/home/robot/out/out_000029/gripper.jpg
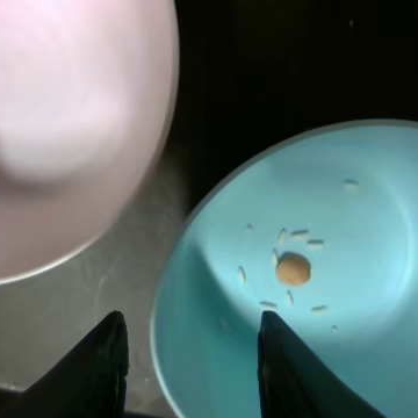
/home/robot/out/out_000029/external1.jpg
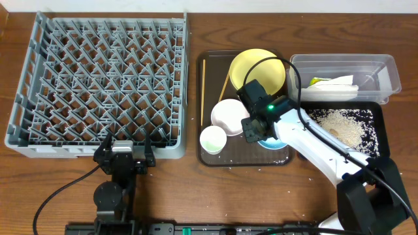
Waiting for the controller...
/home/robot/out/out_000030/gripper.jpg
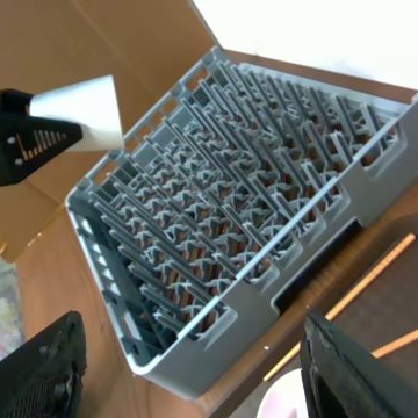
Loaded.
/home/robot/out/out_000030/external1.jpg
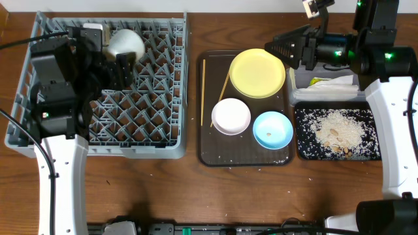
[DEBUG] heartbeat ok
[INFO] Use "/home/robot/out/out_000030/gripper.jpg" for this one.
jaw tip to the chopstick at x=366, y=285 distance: 15.6 inches
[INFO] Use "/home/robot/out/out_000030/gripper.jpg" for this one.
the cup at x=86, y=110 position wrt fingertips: 3.9 inches to the left, 0.2 inches up, 11.4 inches forward
